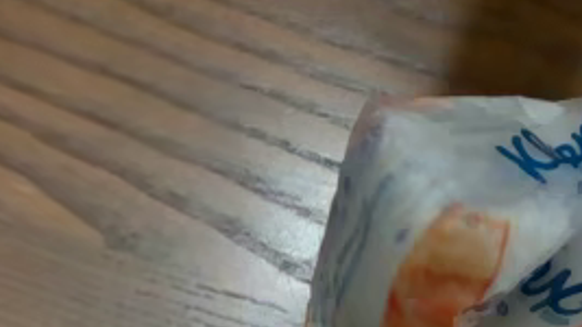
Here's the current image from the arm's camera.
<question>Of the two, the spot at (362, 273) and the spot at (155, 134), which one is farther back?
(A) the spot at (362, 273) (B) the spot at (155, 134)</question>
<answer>B</answer>
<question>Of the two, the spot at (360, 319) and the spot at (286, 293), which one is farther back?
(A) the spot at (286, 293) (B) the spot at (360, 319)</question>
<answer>A</answer>
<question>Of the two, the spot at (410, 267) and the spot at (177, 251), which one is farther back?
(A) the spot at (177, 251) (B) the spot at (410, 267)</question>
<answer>A</answer>
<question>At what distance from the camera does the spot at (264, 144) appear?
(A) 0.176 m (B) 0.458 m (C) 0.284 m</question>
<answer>A</answer>
